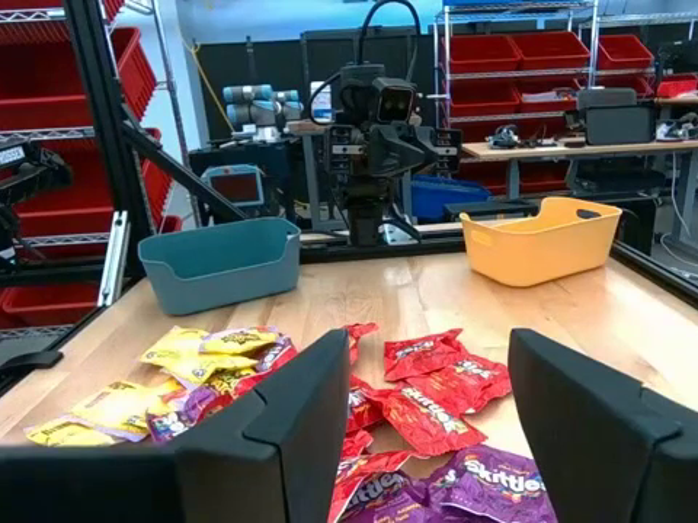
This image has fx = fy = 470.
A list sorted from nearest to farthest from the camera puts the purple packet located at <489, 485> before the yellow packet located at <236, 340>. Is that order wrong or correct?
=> correct
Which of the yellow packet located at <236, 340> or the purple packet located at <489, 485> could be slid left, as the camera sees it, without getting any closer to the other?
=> the yellow packet
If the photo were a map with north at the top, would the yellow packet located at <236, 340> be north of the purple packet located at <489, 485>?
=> yes
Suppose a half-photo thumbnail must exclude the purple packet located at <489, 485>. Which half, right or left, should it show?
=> left
